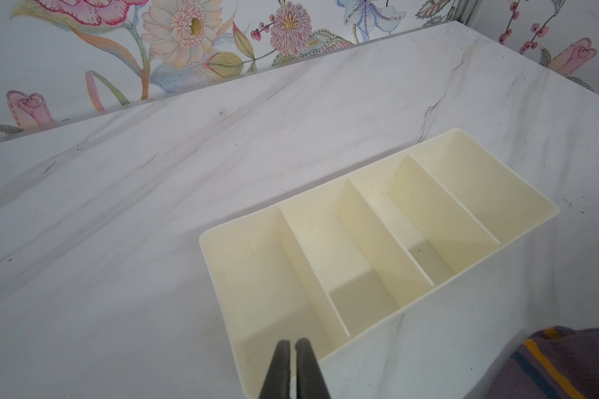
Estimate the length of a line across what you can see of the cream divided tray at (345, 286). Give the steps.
Actual size ≈ 30.3 cm
Edges: (224, 319), (493, 156)
Size in the image = √((493 - 224)² + (319 - 156)²) = 315 px
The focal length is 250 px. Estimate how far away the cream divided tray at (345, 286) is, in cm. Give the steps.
Distance = focal length × actual size / size in the image = 250 × 30.3 / 315 = 24.0 cm
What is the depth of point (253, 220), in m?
0.213
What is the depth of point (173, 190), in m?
0.309
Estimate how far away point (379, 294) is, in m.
0.240
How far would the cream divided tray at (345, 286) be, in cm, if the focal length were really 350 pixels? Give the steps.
Distance = focal length × actual size / size in the image = 350 × 30.3 / 315 = 33.7 cm
